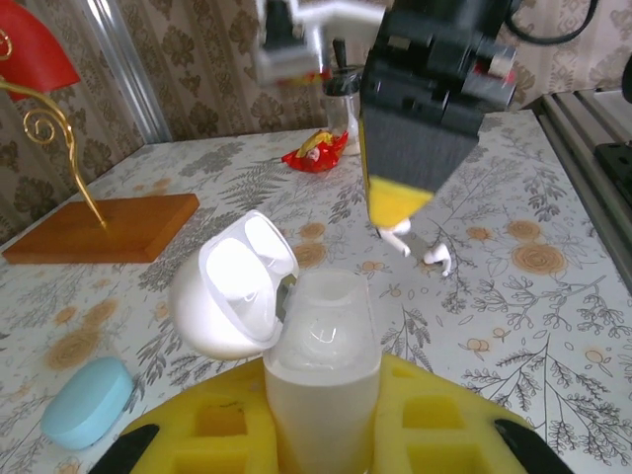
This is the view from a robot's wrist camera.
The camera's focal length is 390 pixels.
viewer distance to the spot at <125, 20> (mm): 695
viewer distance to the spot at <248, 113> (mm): 745
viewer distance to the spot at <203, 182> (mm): 571
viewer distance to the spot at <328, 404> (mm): 60
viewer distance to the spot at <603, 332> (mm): 249
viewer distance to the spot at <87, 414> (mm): 242
